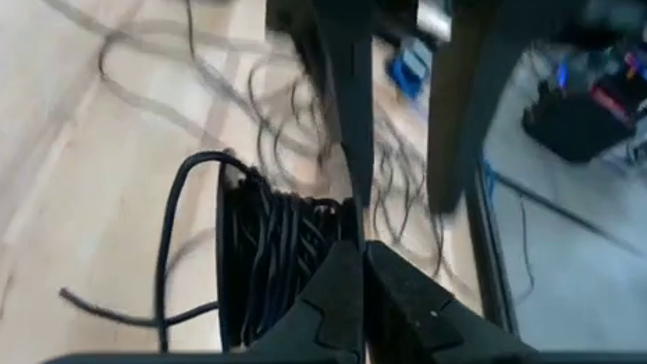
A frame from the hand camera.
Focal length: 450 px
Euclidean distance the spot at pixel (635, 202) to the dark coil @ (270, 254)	351.9 cm.
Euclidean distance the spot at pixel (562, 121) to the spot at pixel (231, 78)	255.7 cm.
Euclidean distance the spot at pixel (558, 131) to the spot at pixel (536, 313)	122.4 cm.
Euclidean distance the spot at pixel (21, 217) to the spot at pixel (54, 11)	18.9 cm.
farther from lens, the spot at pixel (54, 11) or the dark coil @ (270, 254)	The spot at pixel (54, 11).
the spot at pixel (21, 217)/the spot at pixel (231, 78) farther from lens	The spot at pixel (231, 78).
